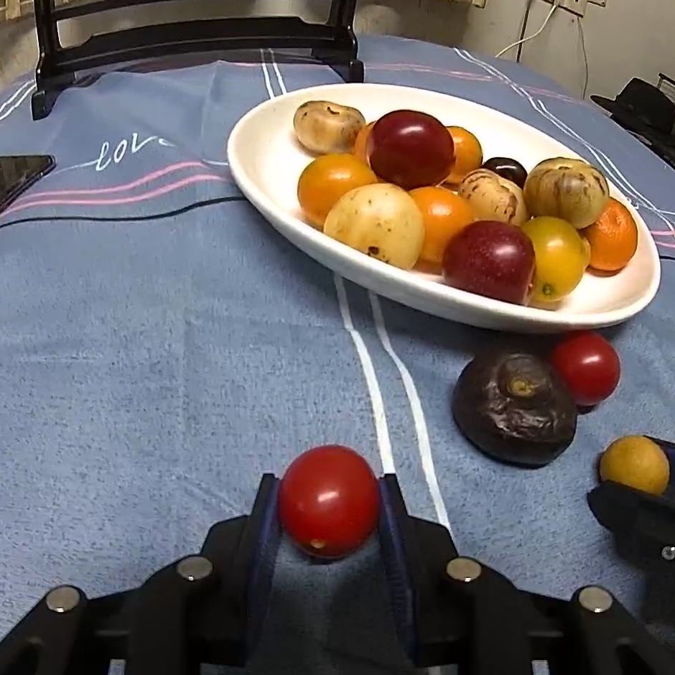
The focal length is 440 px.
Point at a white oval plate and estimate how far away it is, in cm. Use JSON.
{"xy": [264, 155], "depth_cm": 22.5}
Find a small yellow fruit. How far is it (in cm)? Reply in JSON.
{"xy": [632, 460], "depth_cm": 12.9}
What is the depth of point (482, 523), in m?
0.130
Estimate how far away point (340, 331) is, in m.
0.174
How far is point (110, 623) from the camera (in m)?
0.066
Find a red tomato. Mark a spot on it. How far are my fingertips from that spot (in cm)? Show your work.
Where the fingertips would meet: at (325, 488), depth ≈ 13.1 cm
Red tomato: at (328, 492), depth ≈ 10.4 cm
Ahead = object depth - fingertip depth = 10.4 - 13.1 = -2.7 cm
Right of the fingertips ≈ 0.1 cm
Down from the fingertips ≈ -0.6 cm
Straight-line distance = sqrt(ahead^2 + right^2 + down^2) = sqrt((-2.7)^2 + 0.1^2 + (-0.6)^2) = 2.8 cm
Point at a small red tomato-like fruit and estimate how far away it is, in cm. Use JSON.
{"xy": [408, 146], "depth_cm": 17.2}
